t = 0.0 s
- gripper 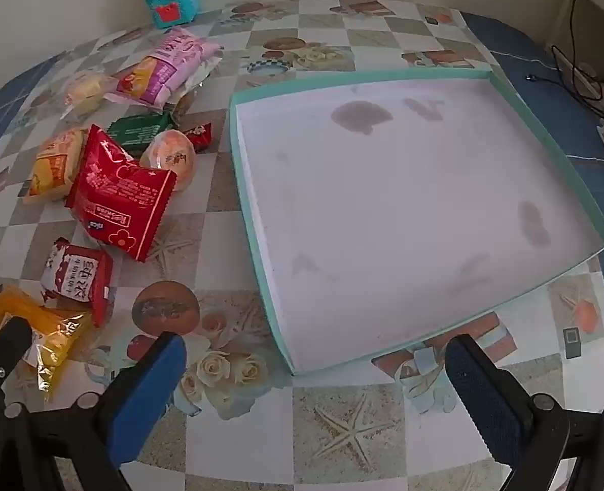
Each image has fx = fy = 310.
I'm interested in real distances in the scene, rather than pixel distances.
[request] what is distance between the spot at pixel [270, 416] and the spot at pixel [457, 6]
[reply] ~69.1cm
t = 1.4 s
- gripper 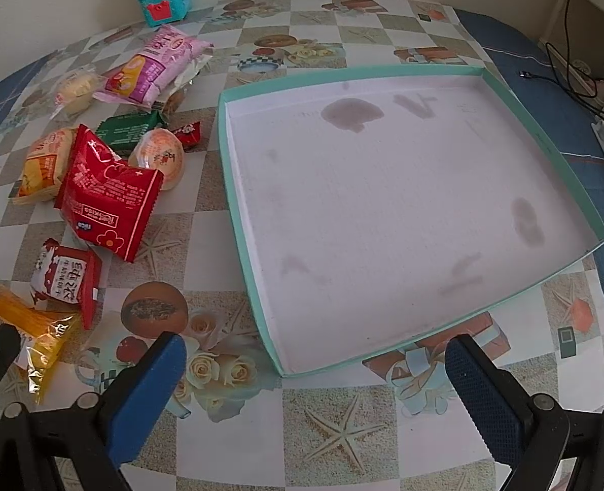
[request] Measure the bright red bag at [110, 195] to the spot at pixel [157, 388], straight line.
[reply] Approximately 14.1cm.
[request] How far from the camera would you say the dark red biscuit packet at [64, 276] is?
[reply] Estimated at 17.4cm.
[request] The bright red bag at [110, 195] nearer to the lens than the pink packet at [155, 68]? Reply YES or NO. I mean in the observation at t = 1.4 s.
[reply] YES
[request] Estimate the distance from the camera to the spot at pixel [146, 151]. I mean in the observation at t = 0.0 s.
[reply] 20.4cm, roughly.
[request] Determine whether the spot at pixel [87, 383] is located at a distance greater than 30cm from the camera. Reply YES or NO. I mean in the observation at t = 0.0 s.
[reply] NO
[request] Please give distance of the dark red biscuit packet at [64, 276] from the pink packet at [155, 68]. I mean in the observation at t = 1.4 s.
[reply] About 18.2cm apart.
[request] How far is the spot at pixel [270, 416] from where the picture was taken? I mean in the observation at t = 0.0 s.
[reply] The camera is 16.4cm from the spot at pixel [270, 416].
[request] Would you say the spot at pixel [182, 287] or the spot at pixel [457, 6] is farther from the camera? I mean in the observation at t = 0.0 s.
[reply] That's the spot at pixel [457, 6].
